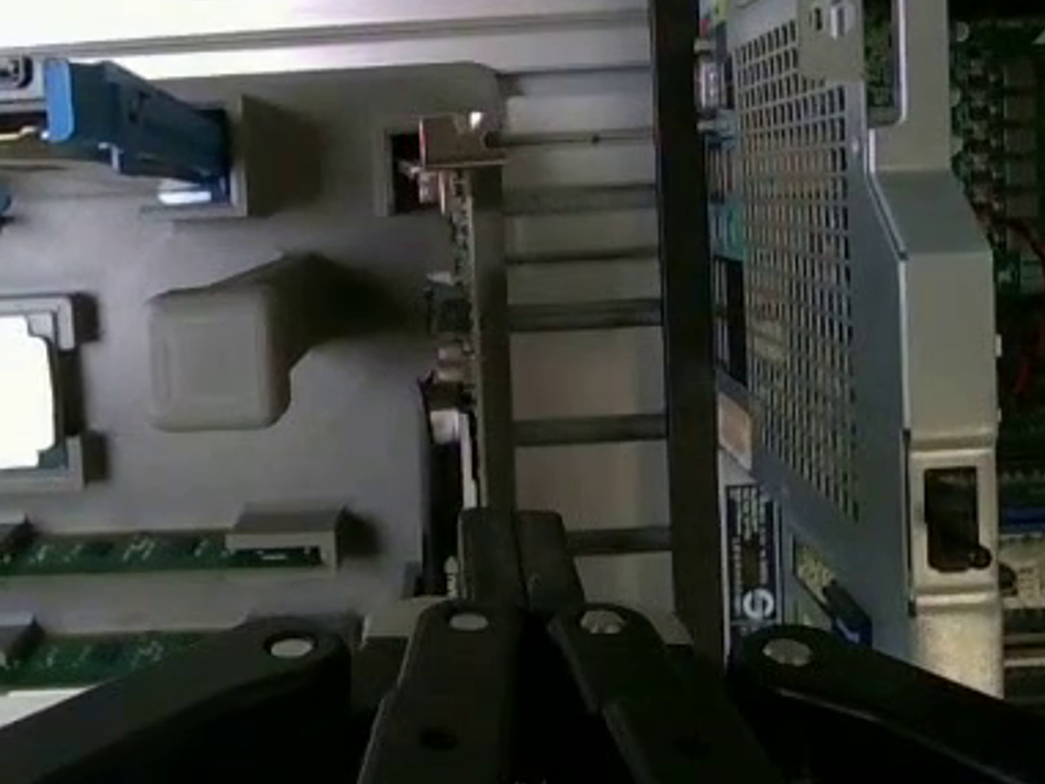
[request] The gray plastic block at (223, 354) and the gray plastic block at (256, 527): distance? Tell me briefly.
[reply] About 147 millimeters.
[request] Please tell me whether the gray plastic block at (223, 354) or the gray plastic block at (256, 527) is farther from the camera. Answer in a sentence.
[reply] The gray plastic block at (256, 527) is more distant.
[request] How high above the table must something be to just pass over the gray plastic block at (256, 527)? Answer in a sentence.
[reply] Its top is 30 millimeters up.
